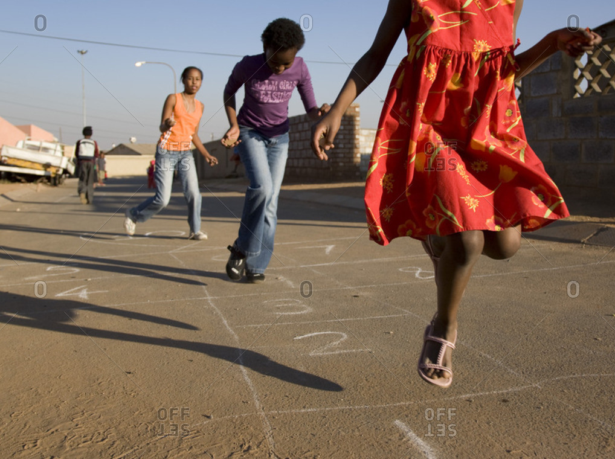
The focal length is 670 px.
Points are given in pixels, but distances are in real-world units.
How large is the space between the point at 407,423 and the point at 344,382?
50 cm

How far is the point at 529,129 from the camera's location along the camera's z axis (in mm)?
10167

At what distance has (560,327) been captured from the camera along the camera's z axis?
3460 millimetres

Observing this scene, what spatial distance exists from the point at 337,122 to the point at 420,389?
1088 mm

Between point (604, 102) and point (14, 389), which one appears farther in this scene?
point (604, 102)

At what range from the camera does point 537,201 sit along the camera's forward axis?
2.36 metres

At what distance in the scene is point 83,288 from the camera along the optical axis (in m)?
5.03

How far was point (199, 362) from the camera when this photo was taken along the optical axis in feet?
10.1

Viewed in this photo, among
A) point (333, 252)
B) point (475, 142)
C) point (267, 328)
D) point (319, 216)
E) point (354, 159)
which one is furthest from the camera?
point (354, 159)

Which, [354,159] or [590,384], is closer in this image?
[590,384]

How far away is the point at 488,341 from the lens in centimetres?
324

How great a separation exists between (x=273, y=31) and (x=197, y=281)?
1947 millimetres

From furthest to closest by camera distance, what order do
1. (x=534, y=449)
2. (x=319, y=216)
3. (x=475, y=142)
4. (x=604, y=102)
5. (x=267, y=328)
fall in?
(x=319, y=216), (x=604, y=102), (x=267, y=328), (x=475, y=142), (x=534, y=449)

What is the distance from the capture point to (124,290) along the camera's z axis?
488cm

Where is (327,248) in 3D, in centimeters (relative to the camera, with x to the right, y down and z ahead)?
(20, 20, 683)

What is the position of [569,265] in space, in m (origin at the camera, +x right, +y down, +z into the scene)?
(2.14, 0.29, 5.37)

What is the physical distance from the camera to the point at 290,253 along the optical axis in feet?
21.4

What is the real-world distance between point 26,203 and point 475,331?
14.9 metres

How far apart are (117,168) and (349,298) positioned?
70901 mm

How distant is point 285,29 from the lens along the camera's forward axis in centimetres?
479

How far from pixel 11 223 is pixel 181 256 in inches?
225

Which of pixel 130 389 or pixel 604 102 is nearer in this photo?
pixel 130 389

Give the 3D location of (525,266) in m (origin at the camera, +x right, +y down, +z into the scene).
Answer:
(1.78, 0.30, 5.38)
